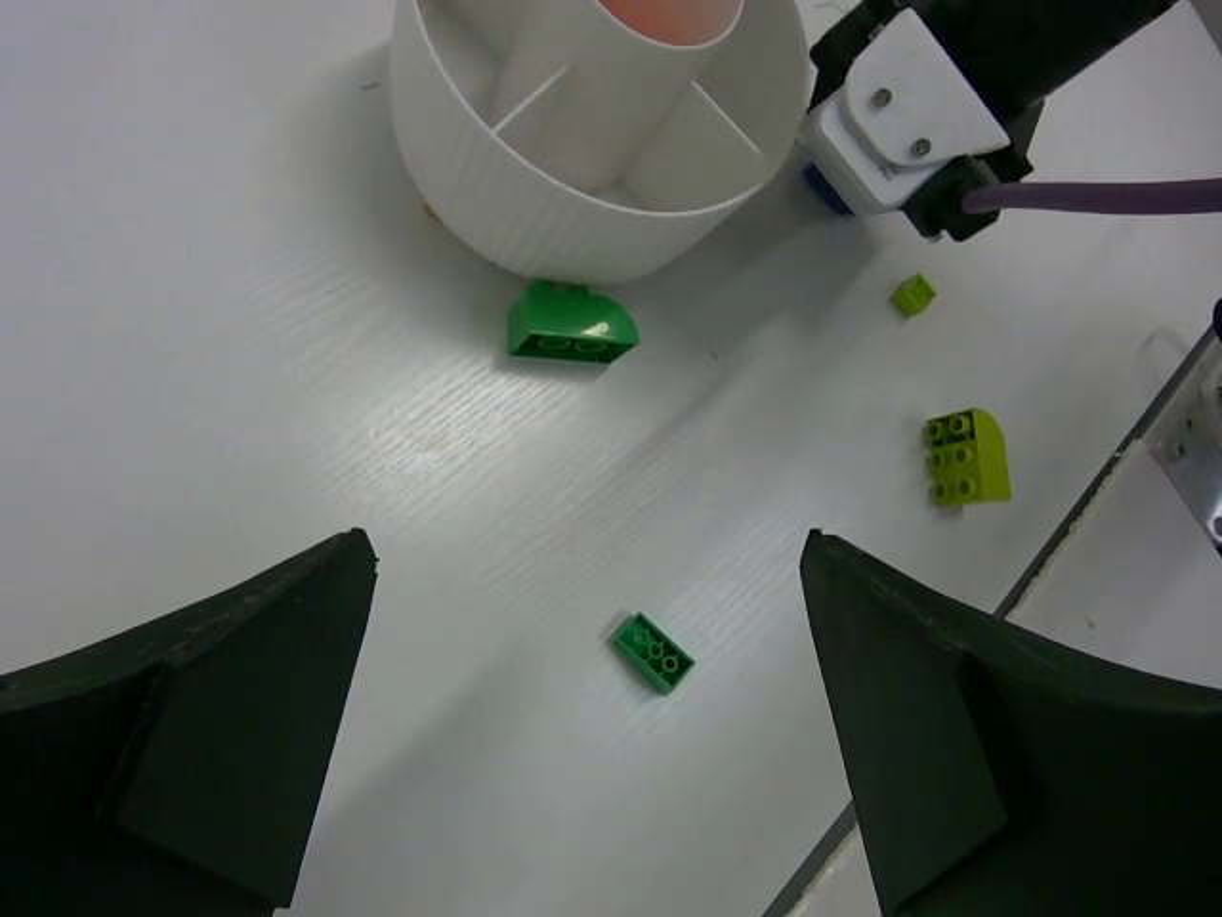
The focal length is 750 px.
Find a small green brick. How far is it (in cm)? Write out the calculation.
Location: (646, 648)
Edge pixels: (623, 625), (680, 681)
Apparent size = sqrt((680 - 623)^2 + (681 - 625)^2) = 80 px
Actual size ≈ 3.3 cm
Distance from the camera = focal length * actual size / apparent size = 750 * 3.3 / 80 = 30.9 cm
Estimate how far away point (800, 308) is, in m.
0.382
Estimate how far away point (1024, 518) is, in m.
0.416
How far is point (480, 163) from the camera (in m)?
0.260
